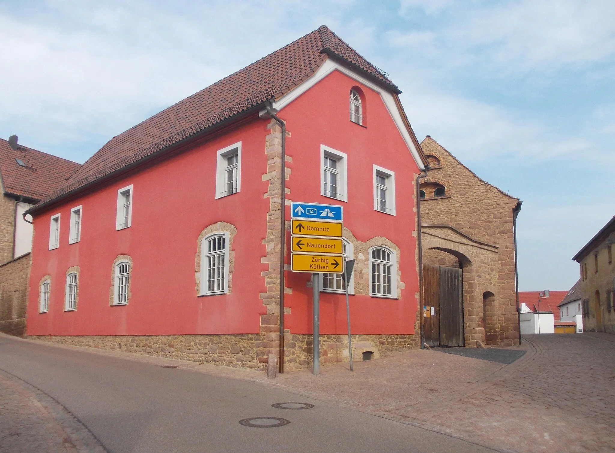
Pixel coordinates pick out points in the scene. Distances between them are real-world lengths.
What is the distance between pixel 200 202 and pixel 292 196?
3195mm

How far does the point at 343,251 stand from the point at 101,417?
344 inches

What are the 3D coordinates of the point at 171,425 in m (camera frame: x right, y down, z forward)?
(-1.65, 2.41, 7.23)

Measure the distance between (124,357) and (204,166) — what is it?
5.98 meters

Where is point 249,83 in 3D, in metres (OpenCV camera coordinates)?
(-1.76, -4.29, 18.00)

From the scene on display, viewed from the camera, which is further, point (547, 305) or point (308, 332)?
point (547, 305)

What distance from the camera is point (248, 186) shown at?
48.3ft

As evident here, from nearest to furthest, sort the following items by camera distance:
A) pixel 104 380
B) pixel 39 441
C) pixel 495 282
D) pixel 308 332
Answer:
pixel 39 441, pixel 104 380, pixel 308 332, pixel 495 282

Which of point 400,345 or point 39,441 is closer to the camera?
point 39,441

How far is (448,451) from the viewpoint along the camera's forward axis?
6.45 m

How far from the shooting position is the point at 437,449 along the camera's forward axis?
6496mm

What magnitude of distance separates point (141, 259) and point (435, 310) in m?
9.40

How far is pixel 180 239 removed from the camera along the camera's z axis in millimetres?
16688

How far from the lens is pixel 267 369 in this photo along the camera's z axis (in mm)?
12914

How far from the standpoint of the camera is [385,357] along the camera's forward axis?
51.7ft

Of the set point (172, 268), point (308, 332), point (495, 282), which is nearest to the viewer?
point (308, 332)

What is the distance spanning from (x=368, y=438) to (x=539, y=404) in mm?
3636

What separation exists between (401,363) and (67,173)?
2733cm

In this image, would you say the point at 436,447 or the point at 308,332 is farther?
the point at 308,332

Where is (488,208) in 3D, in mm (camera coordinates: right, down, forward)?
(6969, -699, 22984)

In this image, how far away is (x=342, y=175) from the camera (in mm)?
16062

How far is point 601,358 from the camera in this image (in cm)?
1527

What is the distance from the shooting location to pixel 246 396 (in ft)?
32.6
